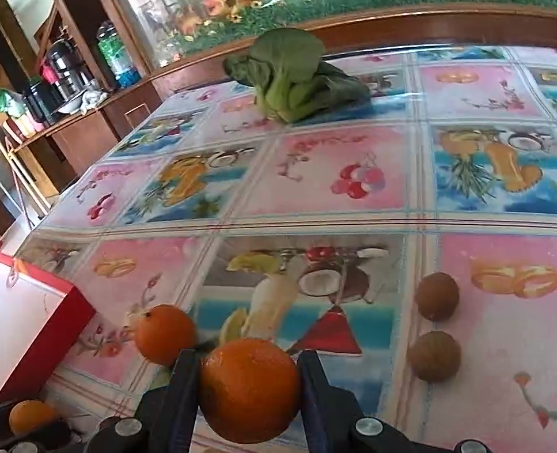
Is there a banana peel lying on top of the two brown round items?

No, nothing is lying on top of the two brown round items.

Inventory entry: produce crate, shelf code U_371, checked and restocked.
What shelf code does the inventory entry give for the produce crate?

U_371

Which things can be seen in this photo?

Orange fruits, brown round items, leafy vegetable, printed tablecloth, gripper, red-edged white object, bottles

Between the leafy green vegetable at [293, 80] and the spot at [7, 234], how much farther out is the latter? Measure in cm.

Approx. 237.0 cm

How far away does the spot at [185, 27] sit from the point where this was shot? Measure in cm.

Approx. 119.8 cm

Is the spot at [118, 81] nearer the camera than the spot at [250, 173] is? Write 1 for yes and 0 for no.

0

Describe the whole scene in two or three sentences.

A table covered with a patchwork-style cloth printed with fruit and drinks holds round orange fruits, two small brown round items and a leafy green vegetable. Dark gripper fingers reach in from the bottom edge around one of the fruits. A red-edged white object sits at the left, and bottles and other items stand on a wooden surface in the background.

